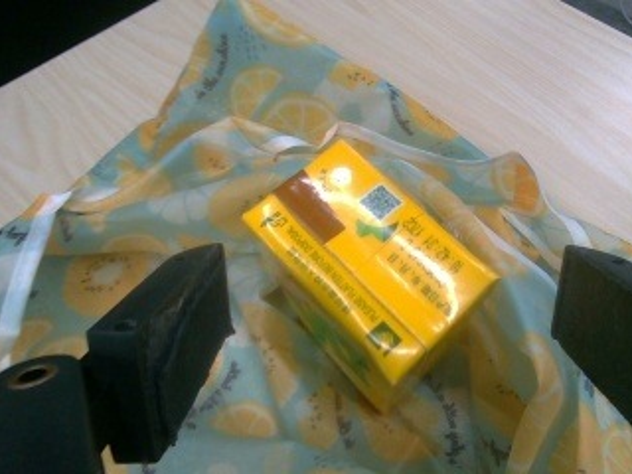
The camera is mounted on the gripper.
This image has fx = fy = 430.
<question>Which is closer to where the photo was taken from, pixel 115,360 or pixel 143,160? Format: JSON</question>
<answer>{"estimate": "pixel 115,360"}</answer>
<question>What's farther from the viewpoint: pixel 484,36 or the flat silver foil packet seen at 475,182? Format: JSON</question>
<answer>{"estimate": null}</answer>
<question>camera to pixel 322,157 longer than camera to pixel 273,291? Format: JSON</question>
<answer>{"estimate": false}</answer>
